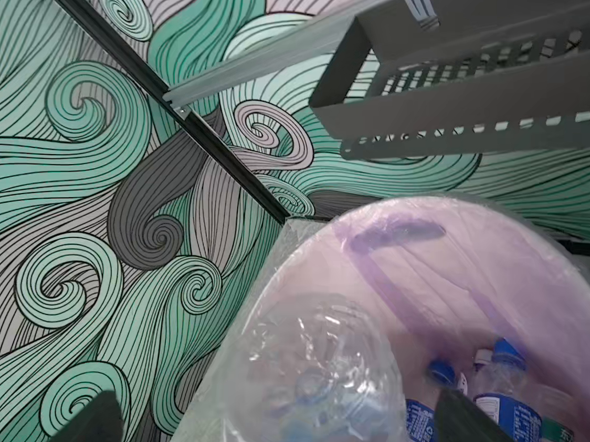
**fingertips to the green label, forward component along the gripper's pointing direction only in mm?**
142

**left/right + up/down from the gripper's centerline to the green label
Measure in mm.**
right: 266, then down: 239

